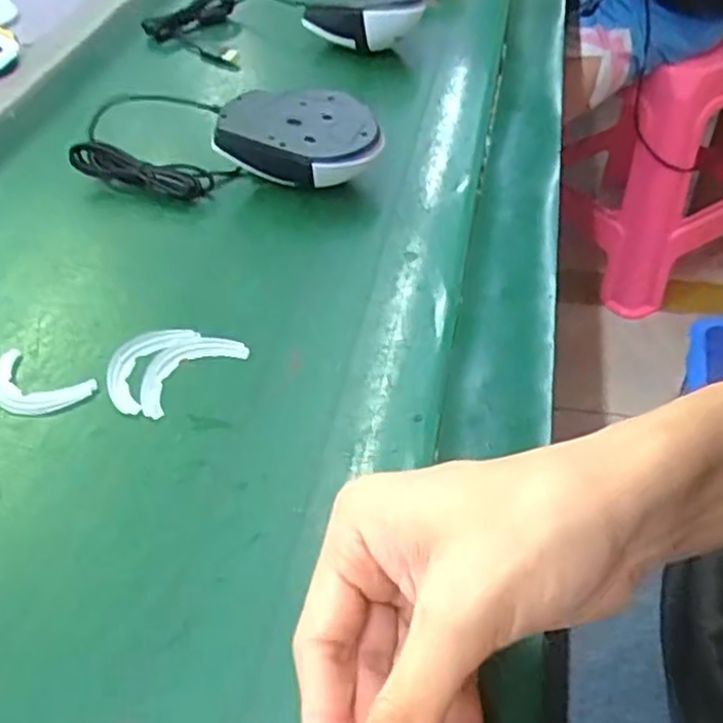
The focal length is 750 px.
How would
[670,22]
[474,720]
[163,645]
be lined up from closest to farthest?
[474,720] → [163,645] → [670,22]

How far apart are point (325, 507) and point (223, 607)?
6.0 cm

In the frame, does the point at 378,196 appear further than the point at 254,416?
Yes

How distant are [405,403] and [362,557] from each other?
152 mm

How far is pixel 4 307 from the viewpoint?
44.1cm

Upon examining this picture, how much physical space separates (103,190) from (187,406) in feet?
0.753

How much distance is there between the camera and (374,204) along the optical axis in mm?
502

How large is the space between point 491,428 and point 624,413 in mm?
1006

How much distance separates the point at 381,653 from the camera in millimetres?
240

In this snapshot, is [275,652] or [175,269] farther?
[175,269]

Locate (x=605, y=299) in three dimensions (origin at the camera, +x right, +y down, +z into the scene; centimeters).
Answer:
(48.7, -12.4, 149.4)

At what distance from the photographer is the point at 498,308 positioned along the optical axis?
1.356ft

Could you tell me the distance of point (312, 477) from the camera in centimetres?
34.4

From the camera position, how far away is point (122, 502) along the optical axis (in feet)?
1.100

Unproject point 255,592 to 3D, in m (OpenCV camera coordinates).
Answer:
(-0.044, 0.096, 0.310)

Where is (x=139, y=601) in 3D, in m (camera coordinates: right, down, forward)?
(-0.090, 0.097, 0.303)

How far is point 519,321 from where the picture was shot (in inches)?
15.95

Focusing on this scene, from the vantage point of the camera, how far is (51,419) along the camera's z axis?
37.7 centimetres

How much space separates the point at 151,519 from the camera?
0.329 metres

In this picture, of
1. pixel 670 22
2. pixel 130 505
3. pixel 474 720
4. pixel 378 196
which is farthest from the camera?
pixel 670 22

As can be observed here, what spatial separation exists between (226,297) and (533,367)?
185 mm

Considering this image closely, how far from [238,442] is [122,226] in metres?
0.213
